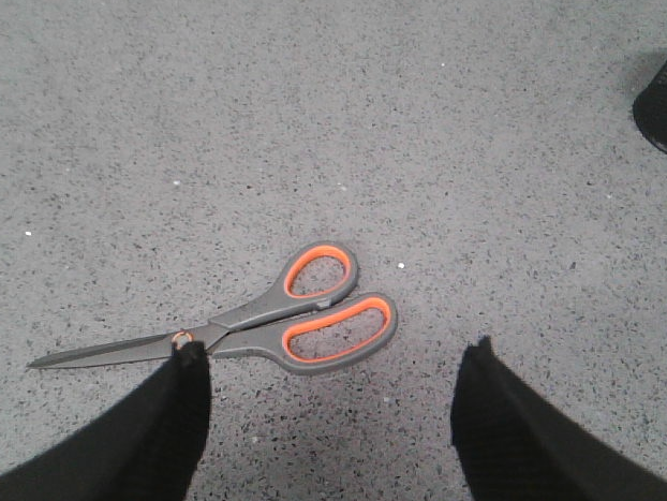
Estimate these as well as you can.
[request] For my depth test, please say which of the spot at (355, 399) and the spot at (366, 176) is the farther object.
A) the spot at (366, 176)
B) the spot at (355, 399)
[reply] A)
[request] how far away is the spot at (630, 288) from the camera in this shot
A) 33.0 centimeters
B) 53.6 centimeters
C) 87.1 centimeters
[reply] A)
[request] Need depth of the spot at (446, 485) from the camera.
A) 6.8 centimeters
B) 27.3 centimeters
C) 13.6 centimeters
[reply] B)
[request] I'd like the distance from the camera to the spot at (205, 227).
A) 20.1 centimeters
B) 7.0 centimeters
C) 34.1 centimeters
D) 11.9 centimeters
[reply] C)
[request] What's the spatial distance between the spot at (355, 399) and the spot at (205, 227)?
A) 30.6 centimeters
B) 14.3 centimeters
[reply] B)
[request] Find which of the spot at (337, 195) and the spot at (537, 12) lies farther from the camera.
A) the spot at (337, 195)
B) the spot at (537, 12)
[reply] B)
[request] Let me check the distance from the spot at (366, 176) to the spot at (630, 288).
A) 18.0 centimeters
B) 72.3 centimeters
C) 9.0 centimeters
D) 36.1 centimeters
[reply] A)
